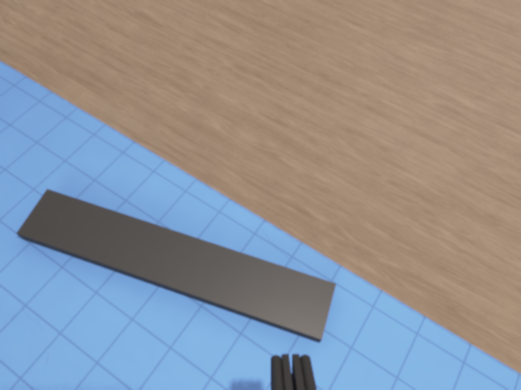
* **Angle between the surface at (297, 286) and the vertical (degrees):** 90 deg
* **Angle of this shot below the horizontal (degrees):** 60 deg
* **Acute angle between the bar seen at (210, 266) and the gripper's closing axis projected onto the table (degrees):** 19 deg
